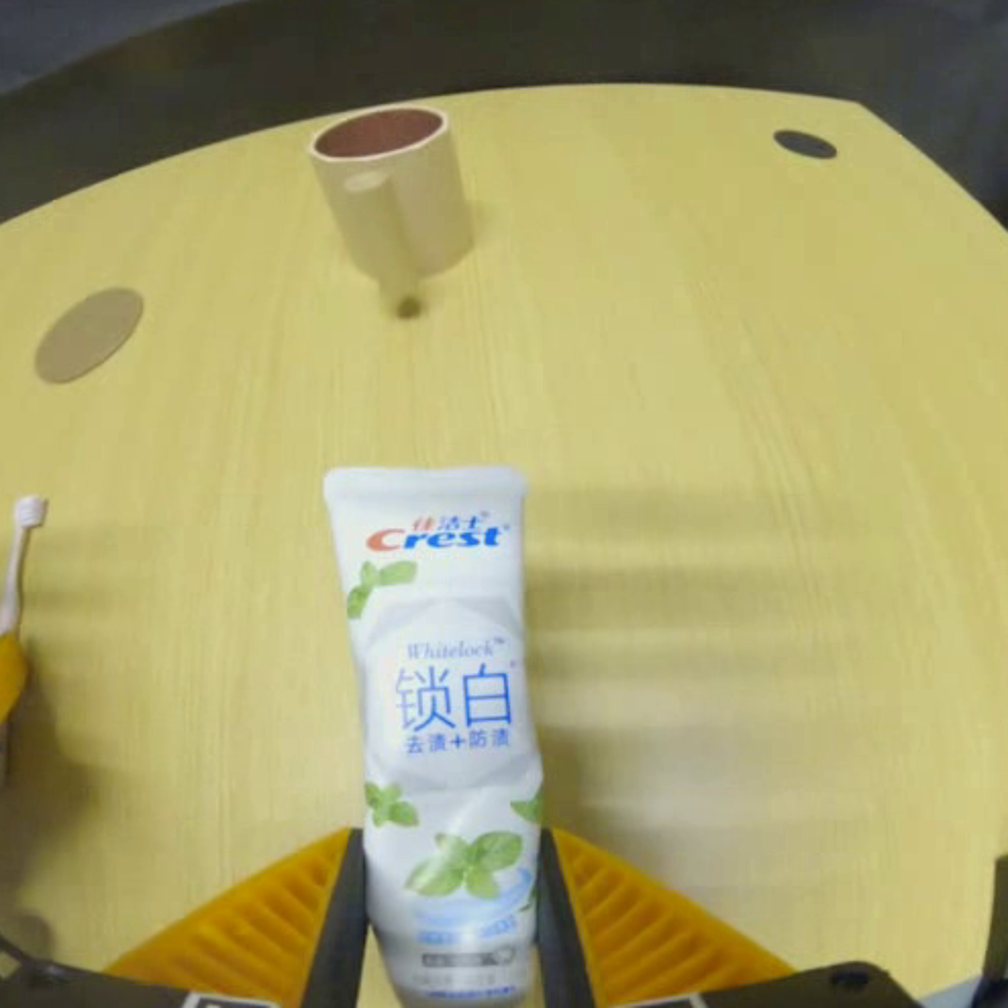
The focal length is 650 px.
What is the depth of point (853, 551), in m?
0.224
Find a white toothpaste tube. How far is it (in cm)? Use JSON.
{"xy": [439, 707], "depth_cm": 11.9}
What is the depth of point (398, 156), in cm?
24.7
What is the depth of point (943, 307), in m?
0.266
